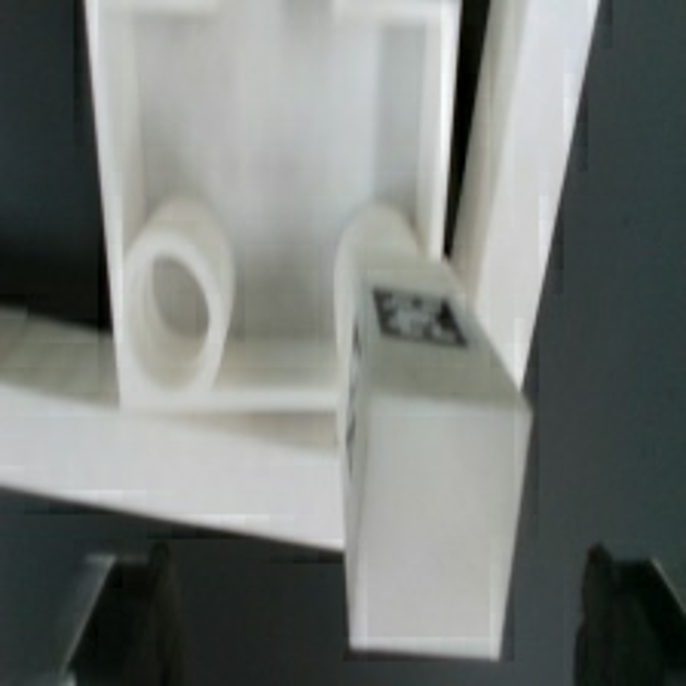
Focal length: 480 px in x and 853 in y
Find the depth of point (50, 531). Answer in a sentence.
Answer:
Point (50, 531) sits about 19.6 cm away.
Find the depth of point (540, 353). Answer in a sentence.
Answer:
Point (540, 353) sits about 19.5 cm away.
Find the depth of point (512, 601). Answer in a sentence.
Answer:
Point (512, 601) sits about 22.0 cm away.
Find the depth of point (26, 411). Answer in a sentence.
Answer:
Point (26, 411) sits about 15.6 cm away.
